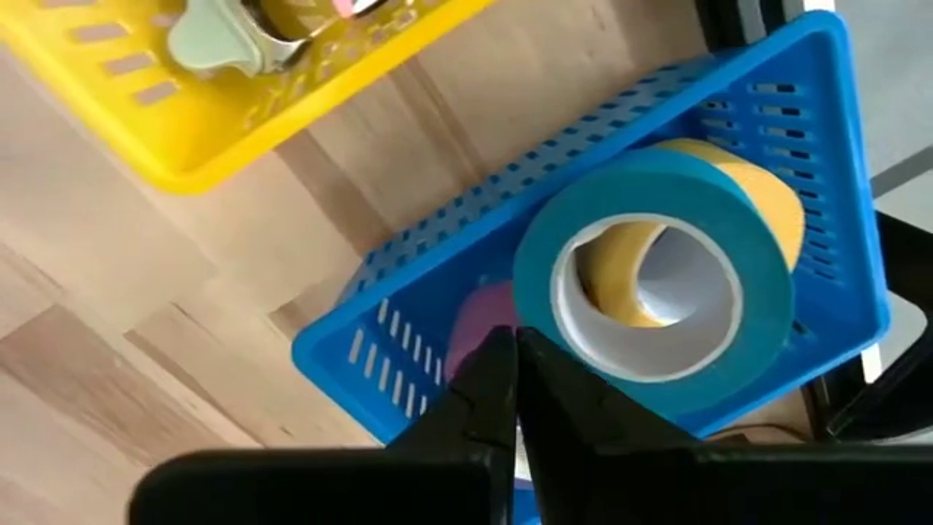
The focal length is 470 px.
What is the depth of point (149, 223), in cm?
15.3
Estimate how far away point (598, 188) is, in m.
0.110
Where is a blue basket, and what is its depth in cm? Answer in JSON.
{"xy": [760, 99], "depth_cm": 13.1}
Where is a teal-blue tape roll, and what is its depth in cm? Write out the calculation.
Pixel: (685, 363)
Edge pixels: (552, 199), (778, 355)
Apparent span = sqrt((778 - 552)^2 + (355 - 199)^2) = 275 px
Real span: about 7.0 cm
Depth = focal length * real span / apparent span = 470 * 7.0 / 275 = 12.0 cm
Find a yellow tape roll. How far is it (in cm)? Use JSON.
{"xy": [614, 255], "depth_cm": 13.1}
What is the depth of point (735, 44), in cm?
14.9
